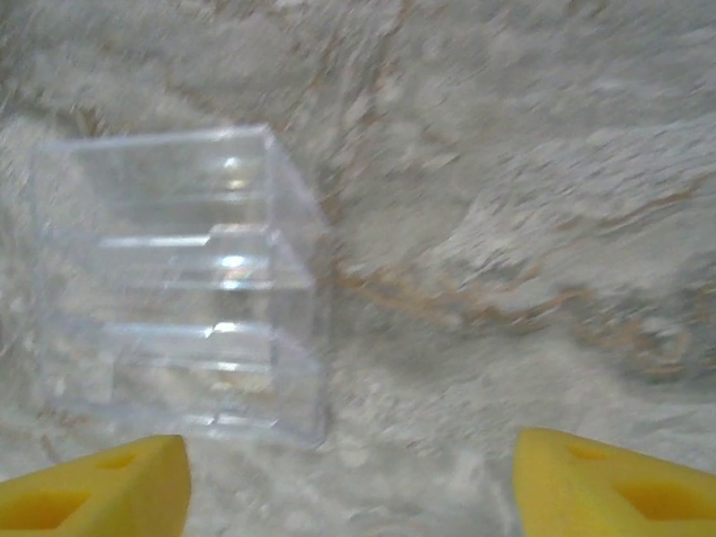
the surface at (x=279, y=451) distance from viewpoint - 0.220 meters
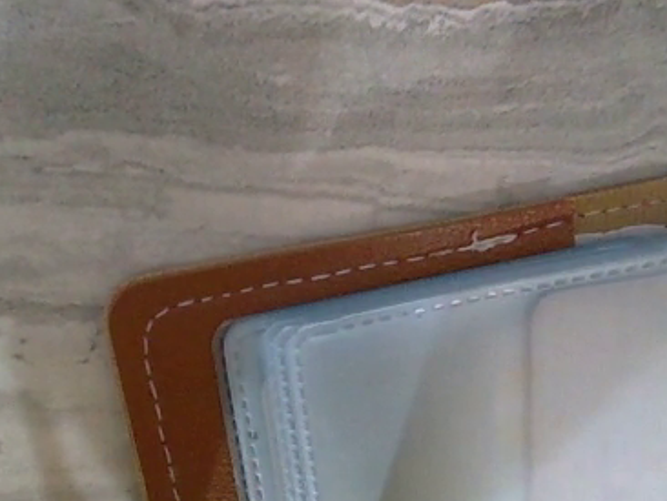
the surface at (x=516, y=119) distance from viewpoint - 0.089 meters
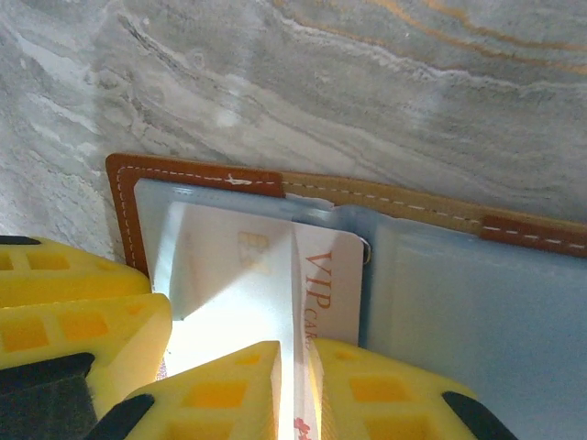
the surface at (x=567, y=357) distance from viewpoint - 0.068 meters
